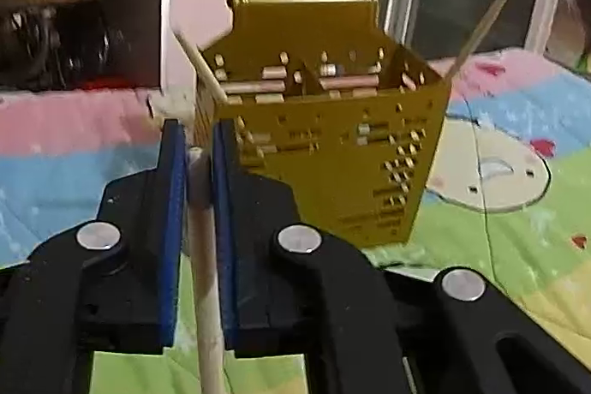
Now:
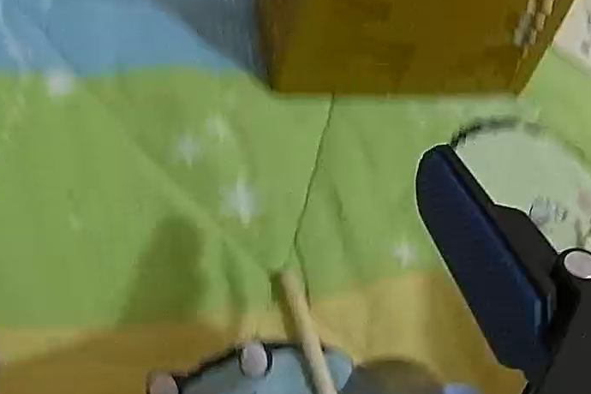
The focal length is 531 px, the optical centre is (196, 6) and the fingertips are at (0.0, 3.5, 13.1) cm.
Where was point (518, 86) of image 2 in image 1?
[403, 235]
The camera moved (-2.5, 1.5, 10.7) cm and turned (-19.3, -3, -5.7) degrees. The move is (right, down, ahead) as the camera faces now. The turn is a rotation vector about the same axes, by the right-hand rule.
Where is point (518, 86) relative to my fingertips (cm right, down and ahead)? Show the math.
Same point in image 1: (403, 235)
Lens distortion: too large to triangulate
Depth by eye ~ 25.5 cm
Right of the camera ~ 18.0 cm
Down from the camera ~ 4.5 cm
From the fingertips = (right, down, depth) - fingertips = (18.0, 4.5, 25.5) - (0.0, 3.5, 13.1) = (18.0, 1.0, 12.4) cm
If I closed now, would that point be between the fingertips? no
